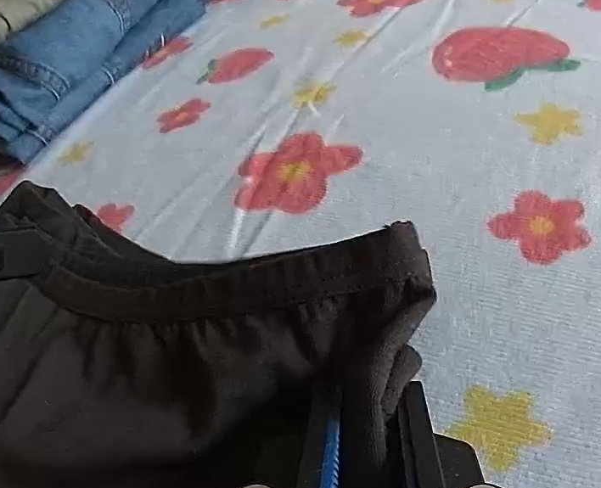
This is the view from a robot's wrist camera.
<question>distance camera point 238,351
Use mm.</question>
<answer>around 161 mm</answer>
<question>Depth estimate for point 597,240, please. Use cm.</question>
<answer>around 17.2 cm</answer>
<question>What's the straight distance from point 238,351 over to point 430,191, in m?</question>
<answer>around 0.104 m</answer>
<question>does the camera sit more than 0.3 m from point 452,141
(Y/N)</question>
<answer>N</answer>
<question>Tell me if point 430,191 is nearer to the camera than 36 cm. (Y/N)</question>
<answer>Y</answer>
